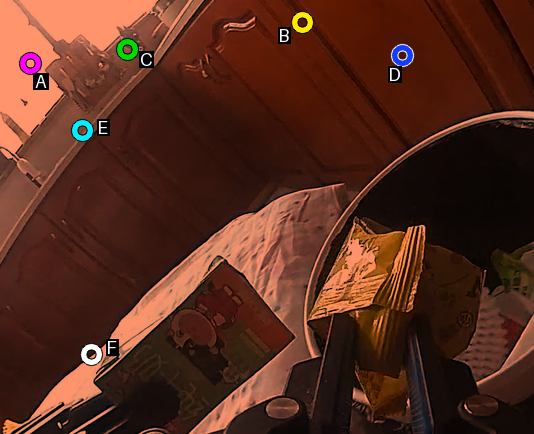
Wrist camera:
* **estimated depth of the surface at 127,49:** 1.8 m
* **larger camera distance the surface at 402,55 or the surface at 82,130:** The surface at 82,130
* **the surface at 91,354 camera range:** 1.6 m
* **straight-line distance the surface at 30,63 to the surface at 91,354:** 1.4 m
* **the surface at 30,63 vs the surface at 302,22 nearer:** The surface at 302,22
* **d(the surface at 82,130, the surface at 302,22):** 1.4 m
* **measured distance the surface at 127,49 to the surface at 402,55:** 1.6 m
